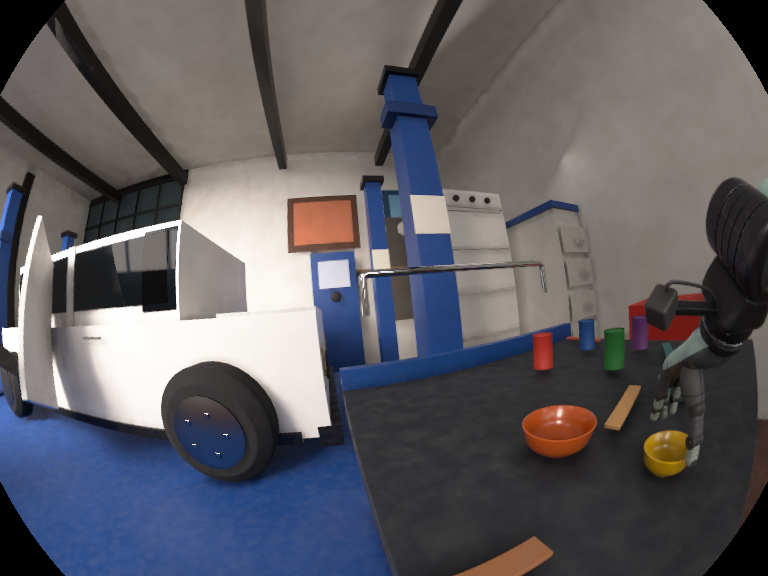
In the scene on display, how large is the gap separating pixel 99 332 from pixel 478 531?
186.9cm

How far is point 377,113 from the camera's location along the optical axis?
370.0 cm

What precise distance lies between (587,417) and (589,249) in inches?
102.38

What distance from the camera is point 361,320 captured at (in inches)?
179.11

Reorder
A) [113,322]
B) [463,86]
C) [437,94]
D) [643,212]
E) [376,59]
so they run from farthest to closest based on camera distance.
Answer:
1. [437,94]
2. [463,86]
3. [376,59]
4. [643,212]
5. [113,322]

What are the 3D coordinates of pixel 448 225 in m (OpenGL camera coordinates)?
(0.392, 0.380, -1.511)

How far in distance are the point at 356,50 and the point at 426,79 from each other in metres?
1.163

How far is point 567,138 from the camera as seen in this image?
2.007 m

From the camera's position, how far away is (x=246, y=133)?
3.552 m

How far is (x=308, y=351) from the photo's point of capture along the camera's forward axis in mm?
1119

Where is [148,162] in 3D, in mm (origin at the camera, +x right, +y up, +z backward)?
(-4709, 2510, -3205)

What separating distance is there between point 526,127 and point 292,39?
314.2 cm

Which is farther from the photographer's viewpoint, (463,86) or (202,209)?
(202,209)

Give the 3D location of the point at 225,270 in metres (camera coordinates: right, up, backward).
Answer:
(-1.254, 0.138, -1.784)

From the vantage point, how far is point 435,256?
58.10 inches

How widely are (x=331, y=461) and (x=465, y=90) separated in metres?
4.787

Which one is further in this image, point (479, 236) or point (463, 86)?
point (463, 86)

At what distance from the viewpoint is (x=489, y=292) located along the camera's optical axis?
2517mm

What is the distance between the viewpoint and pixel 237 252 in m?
4.160

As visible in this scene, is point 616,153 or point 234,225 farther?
point 234,225

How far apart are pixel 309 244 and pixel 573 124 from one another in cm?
429.5

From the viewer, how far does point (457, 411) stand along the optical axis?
51.8cm

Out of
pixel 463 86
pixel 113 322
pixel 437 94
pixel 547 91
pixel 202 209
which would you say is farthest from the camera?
pixel 202 209
